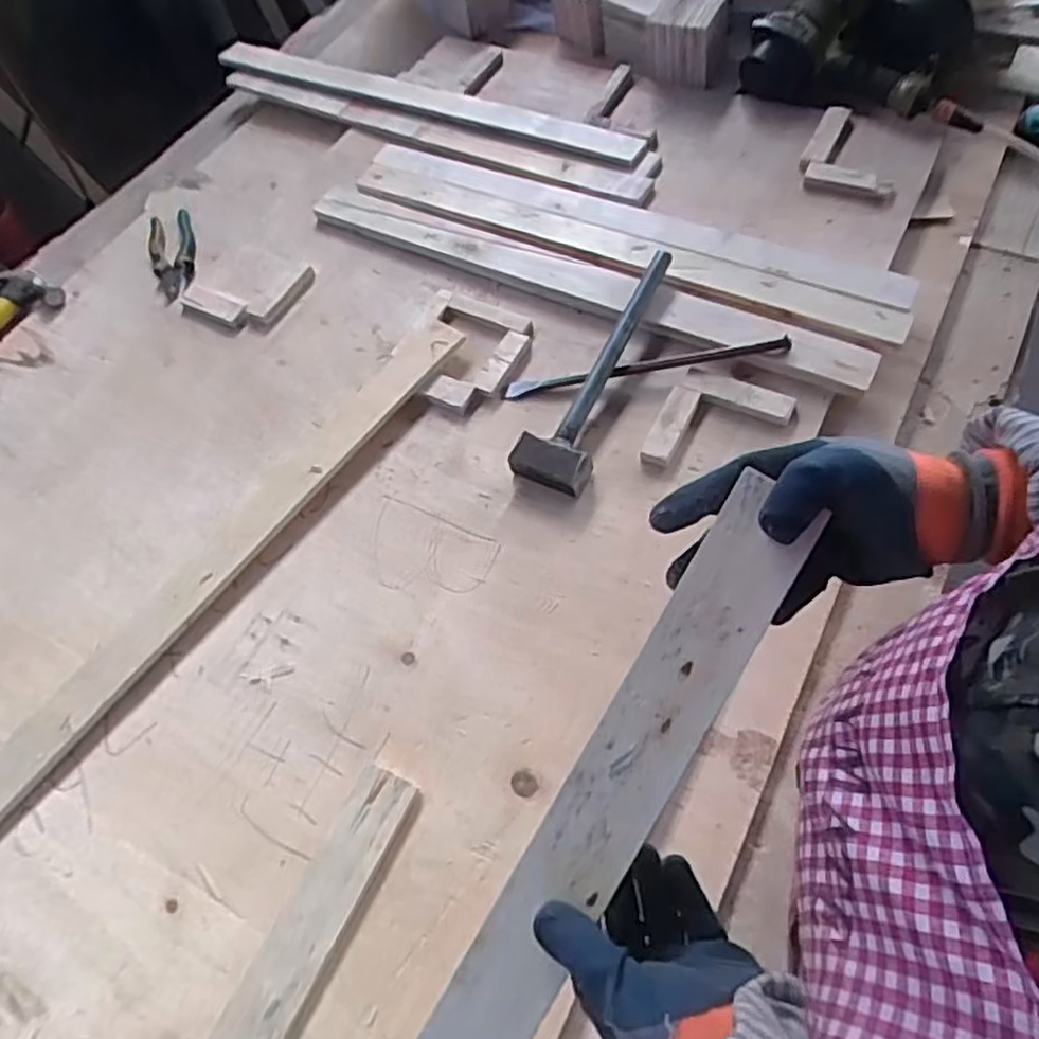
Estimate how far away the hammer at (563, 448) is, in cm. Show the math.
Edges: (661, 249), (564, 495)
Actual span across the line of sight ≈ 28.9 cm
Span in pixels = √((661 − 564)² + (495 − 249)²) = 264 px
Focal length ≈ 760 px
Distance = focal length × actual span ÷ span in pixels = 760 × 28.9 ÷ 264 = 83.2 cm
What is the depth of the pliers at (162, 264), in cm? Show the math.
Edges: (153, 216), (173, 303)
Actual span across the line of sight ≈ 12.4 cm
Span in pixels = √((173 − 153)² + (303 − 216)²) = 89 px
Distance = focal length × actual span ÷ span in pixels = 760 × 12.4 ÷ 89 = 105.9 cm
